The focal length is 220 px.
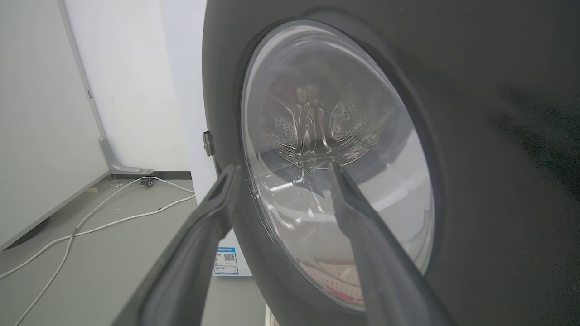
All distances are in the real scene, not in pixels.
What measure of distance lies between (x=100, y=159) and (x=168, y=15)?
1026 mm

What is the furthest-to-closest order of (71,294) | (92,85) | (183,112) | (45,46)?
(92,85) → (45,46) → (71,294) → (183,112)

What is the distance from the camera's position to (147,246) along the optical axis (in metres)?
0.77

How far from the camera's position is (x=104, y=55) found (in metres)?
0.91

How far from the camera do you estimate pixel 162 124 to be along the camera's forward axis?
1.04 metres

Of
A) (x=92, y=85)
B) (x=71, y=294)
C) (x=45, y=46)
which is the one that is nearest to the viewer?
(x=71, y=294)

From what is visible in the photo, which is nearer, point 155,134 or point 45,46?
point 45,46

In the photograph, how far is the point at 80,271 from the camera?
674 mm

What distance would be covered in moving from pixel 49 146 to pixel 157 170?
1.396 feet

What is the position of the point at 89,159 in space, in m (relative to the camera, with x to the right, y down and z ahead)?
(-0.915, 0.018, 0.997)

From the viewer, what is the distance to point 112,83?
96.0 cm

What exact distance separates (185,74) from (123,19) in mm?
757

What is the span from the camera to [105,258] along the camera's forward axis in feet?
2.37

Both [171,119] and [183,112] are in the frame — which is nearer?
[183,112]

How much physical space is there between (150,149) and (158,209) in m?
0.33

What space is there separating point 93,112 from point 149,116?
0.856ft

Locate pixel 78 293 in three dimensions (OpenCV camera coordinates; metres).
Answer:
(-0.608, 0.400, 0.605)

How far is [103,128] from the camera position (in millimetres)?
1049

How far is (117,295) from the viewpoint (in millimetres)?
606

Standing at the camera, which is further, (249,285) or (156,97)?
(156,97)

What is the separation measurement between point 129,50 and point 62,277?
0.86m

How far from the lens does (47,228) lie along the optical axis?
32.81 inches

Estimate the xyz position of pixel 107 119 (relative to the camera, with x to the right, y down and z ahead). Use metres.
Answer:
(-0.858, -0.171, 1.032)
